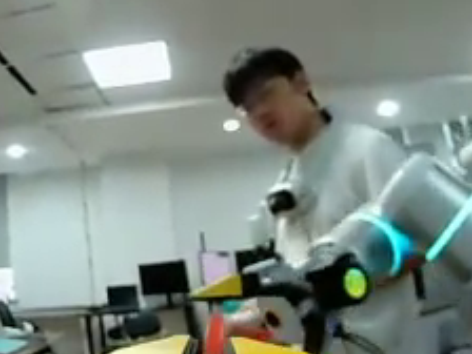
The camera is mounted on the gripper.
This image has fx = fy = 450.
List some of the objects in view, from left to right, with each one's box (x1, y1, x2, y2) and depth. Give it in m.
black computer monitor: [105, 284, 139, 312]; 4.248 m
black office chair: [107, 310, 162, 348]; 2.917 m
black computer monitor: [139, 259, 190, 297]; 4.311 m

